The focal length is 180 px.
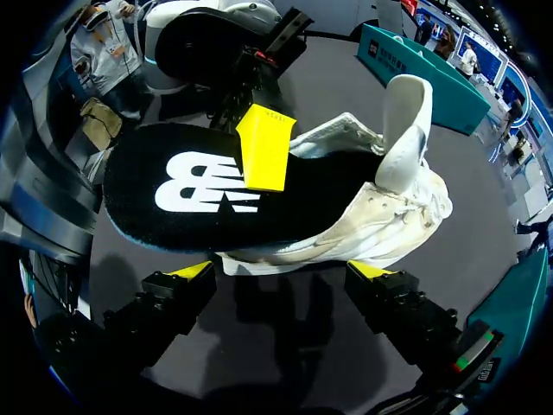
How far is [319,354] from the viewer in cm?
13.6

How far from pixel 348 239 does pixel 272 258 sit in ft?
0.163

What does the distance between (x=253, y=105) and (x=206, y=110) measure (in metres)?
0.283

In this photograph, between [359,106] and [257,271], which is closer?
[257,271]

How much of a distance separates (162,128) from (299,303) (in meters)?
0.183

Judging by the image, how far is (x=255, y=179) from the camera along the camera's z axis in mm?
82

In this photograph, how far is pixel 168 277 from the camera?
70 millimetres

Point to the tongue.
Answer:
[407, 120]

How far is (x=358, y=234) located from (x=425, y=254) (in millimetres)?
169

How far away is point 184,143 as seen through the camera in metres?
0.069

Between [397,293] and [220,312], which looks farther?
[220,312]

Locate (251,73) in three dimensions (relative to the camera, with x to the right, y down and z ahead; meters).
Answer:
(-0.018, -0.080, 0.096)

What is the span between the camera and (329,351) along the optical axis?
137 millimetres

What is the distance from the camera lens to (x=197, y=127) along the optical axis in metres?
0.077

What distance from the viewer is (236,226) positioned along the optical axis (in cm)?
7.4

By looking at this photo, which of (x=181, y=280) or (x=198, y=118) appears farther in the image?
(x=198, y=118)

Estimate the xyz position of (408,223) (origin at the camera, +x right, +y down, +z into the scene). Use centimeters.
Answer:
(11.5, 2.2, 13.5)

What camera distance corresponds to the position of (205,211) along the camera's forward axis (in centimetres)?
6.7

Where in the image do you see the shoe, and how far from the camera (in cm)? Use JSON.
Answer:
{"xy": [380, 216], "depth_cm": 9.9}
